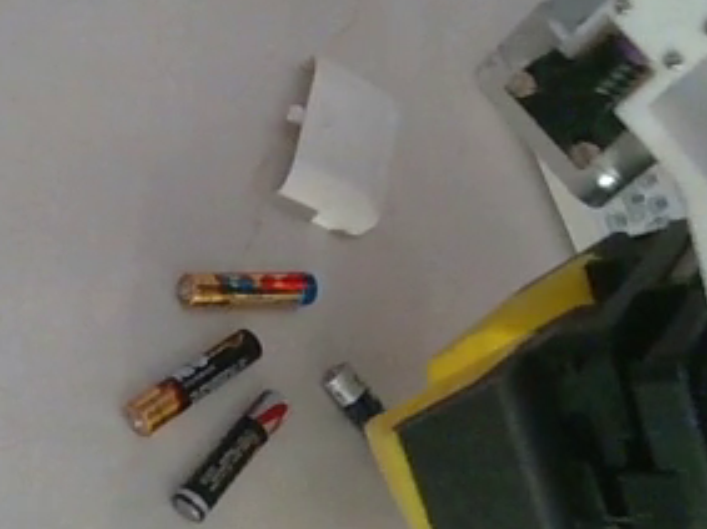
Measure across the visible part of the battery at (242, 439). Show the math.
Actual span ≈ 4.3 cm
Edges: (182, 514), (280, 394)
Span in the image = √((280 − 182)² + (514 − 394)²) = 155 px
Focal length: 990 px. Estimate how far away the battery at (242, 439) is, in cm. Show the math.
Depth = focal length × actual span / span in the image = 990 × 4.3 / 155 = 27.5 cm
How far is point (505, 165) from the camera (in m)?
0.36
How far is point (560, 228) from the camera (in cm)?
36.7
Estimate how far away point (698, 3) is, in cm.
17.4
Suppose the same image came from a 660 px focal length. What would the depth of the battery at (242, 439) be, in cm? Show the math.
Depth = focal length × actual span / span in the image = 660 × 4.3 / 155 = 18.3 cm
